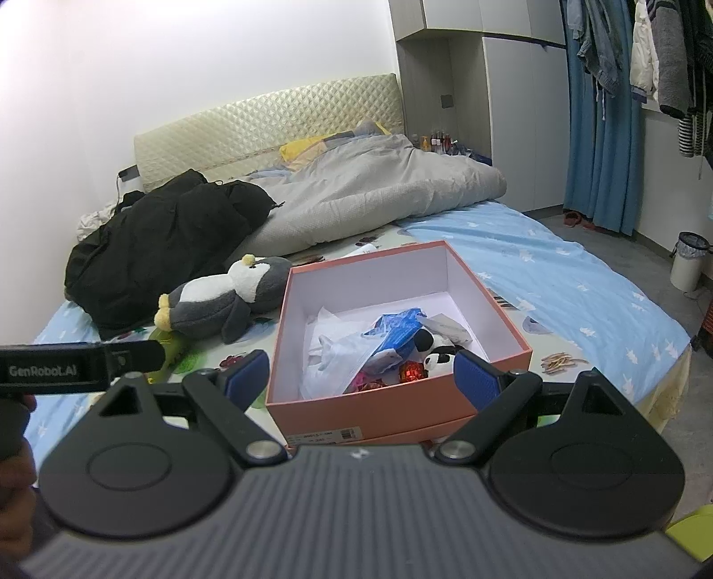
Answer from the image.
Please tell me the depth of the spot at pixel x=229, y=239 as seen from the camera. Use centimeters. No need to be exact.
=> ~79 cm
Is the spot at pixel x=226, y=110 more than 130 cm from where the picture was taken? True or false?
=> True
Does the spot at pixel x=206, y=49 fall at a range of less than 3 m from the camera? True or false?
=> True
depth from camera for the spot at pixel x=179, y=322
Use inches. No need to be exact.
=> ~23 in
